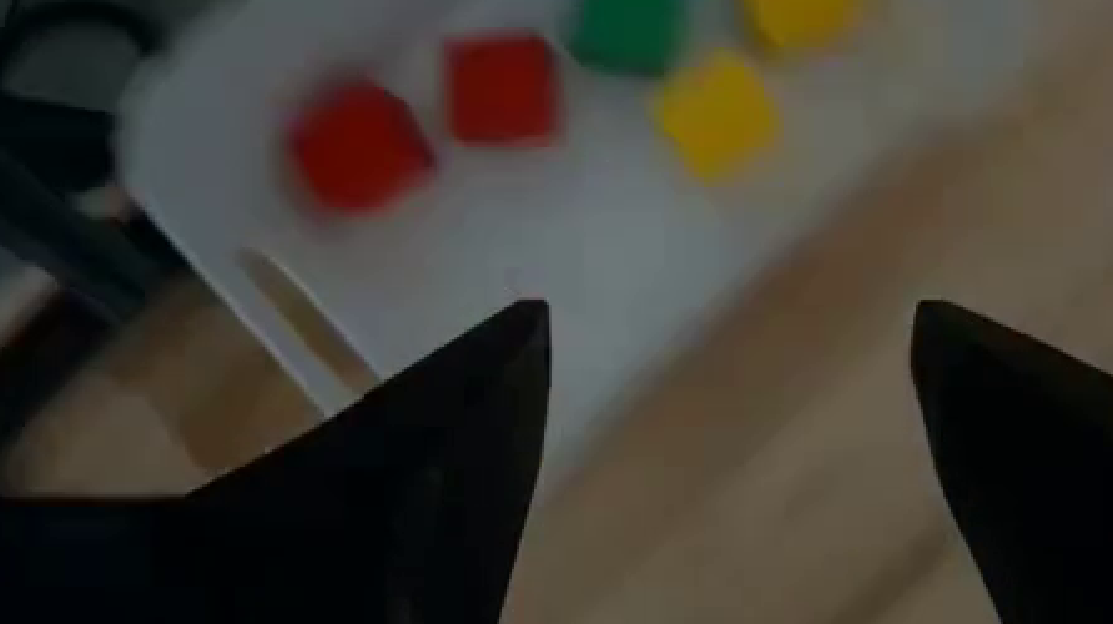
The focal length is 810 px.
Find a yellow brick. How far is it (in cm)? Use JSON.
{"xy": [717, 113], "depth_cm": 23.1}
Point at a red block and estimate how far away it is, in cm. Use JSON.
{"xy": [500, 63], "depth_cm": 23.3}
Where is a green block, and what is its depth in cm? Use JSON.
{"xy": [627, 38], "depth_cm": 23.1}
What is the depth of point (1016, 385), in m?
0.081
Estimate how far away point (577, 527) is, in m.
0.266
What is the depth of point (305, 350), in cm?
19.6
